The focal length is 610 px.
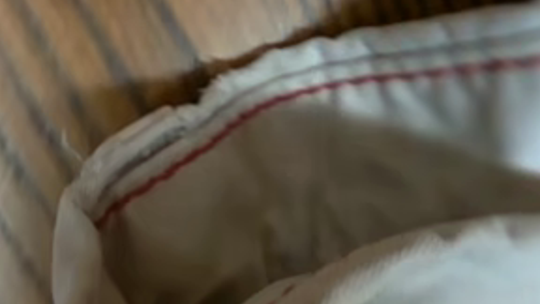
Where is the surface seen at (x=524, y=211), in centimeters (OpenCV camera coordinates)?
(3.8, 0.9, 10.0)

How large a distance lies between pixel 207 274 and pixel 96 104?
3.1 cm

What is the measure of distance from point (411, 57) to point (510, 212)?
0.03 m

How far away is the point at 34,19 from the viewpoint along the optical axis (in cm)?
8.1

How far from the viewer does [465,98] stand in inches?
3.66

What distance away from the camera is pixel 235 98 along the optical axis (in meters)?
0.09

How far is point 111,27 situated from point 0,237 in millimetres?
36

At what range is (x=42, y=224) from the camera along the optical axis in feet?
0.29

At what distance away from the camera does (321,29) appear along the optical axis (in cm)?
9.1

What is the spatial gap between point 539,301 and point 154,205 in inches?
2.44

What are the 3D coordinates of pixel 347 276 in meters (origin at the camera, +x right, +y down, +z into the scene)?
(0.011, 0.019, 0.094)

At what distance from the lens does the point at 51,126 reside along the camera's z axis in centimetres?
8.5

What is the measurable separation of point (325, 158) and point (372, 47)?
0.056ft

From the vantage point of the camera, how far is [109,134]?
0.285ft

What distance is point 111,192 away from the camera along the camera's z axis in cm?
8.7

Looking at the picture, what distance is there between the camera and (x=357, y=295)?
0.309 ft

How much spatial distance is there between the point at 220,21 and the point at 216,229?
3.1 cm

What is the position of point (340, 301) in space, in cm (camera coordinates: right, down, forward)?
(1.0, 2.2, 9.4)
